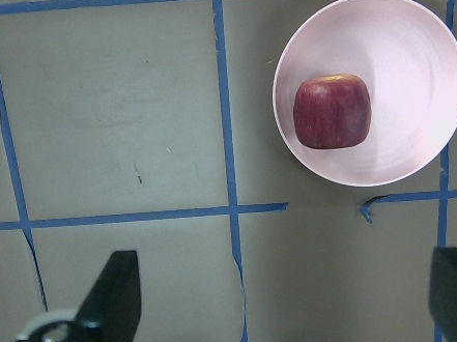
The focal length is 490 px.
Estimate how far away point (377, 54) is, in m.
0.501
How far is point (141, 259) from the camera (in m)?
0.564
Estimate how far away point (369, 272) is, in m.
0.571
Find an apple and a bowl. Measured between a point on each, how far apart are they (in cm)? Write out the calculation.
Apple: pixel (331, 106), depth ~ 44.4 cm
Bowl: pixel (381, 38), depth ~ 49.6 cm
Difference in the image plane ~ 9.5 cm
Depth difference = 49.6 - 44.4 = 5.2 cm
Total distance = sqrt(difference in the image plane**2 + depth difference**2) = sqrt(9.5**2 + 5.2**2) = 10.8 cm
